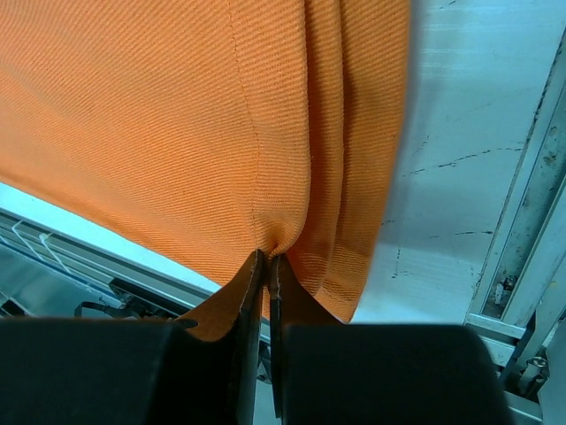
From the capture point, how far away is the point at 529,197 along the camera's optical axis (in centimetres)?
12.1

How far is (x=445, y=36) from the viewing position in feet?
0.29

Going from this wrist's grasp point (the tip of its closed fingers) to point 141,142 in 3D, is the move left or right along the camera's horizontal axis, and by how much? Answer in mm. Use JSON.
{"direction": "left", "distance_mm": 61}

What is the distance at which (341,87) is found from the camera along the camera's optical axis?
3.89 inches

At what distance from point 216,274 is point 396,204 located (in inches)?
4.46

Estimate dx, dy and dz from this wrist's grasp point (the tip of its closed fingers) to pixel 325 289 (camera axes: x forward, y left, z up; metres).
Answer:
(0.013, -0.026, -0.017)

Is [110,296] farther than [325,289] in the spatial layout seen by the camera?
Yes

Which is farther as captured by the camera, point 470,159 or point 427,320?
point 427,320

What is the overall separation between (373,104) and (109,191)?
176mm

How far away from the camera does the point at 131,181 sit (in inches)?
7.43

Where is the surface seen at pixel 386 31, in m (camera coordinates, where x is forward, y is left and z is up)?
(0.088, -0.027, 0.048)

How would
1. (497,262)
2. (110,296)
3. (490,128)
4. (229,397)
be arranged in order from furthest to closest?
1. (110,296)
2. (497,262)
3. (490,128)
4. (229,397)

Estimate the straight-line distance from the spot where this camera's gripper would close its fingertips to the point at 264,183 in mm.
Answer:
35

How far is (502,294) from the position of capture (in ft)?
0.52

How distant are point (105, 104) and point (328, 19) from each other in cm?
11.7

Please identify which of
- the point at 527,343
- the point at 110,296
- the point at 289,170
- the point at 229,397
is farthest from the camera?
the point at 110,296

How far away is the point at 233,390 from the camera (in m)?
0.06

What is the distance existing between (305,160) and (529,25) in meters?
0.07

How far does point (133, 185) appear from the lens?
0.622 ft

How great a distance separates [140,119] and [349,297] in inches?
4.93

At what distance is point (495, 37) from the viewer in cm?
8.2

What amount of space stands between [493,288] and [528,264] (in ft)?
0.07

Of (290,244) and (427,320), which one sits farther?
(427,320)

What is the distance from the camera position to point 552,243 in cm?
13.0

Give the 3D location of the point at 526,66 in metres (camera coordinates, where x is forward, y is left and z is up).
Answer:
(0.083, -0.059, 0.037)

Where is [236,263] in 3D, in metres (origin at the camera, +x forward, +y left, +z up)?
(0.182, 0.025, -0.024)

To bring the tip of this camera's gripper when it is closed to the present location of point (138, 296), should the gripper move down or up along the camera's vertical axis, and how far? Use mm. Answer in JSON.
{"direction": "down", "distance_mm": 68}
